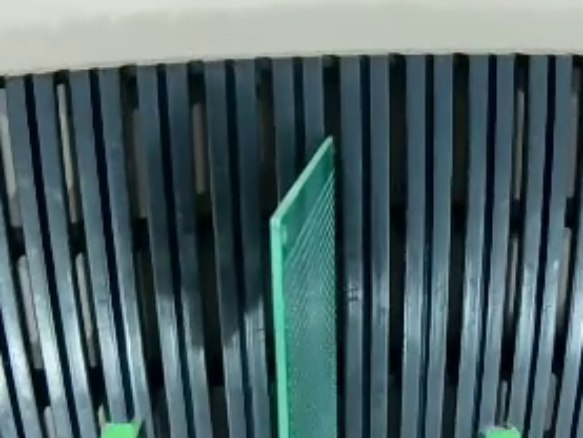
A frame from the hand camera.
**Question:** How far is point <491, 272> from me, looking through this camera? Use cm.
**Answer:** Approximately 19.4 cm.

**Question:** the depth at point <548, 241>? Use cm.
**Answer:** Approximately 19.3 cm.

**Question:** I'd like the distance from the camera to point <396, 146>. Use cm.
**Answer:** Approximately 18.6 cm.

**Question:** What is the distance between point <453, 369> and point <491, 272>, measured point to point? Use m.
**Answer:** Approximately 0.031 m.

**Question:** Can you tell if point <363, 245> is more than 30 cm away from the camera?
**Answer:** No.

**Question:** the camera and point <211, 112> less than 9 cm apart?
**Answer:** No.

